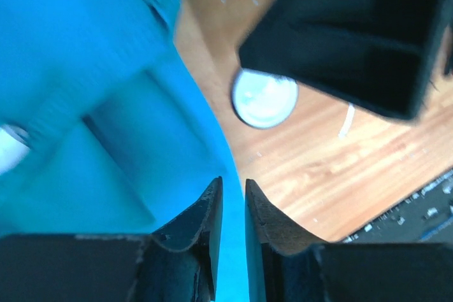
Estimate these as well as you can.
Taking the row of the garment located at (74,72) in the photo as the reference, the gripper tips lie below it.
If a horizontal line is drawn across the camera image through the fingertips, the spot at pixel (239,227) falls below it.
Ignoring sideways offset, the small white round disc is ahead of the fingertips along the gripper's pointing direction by 51mm.
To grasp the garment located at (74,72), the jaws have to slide left.
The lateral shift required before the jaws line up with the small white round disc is 19mm to the right.
